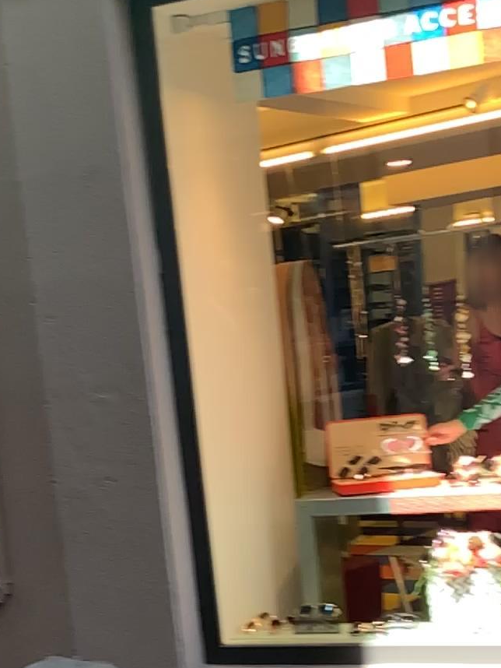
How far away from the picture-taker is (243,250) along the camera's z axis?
459 cm

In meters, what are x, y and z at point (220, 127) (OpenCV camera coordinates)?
(-0.11, -0.74, 4.54)

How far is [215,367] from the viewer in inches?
170

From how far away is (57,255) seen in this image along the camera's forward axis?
13.1 ft

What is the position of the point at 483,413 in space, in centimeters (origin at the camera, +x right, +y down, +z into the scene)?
(86, 29, 458)

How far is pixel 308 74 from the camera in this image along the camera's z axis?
3.87 m

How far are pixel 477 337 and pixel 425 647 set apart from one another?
4.17ft

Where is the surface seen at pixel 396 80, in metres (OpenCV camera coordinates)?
(0.44, -0.76, 3.81)

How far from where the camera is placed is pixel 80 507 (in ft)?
13.2

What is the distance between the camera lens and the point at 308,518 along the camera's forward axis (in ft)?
15.4

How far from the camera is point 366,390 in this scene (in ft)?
15.9

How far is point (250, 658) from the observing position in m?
3.96

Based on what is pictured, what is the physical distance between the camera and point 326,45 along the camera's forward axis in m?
3.84
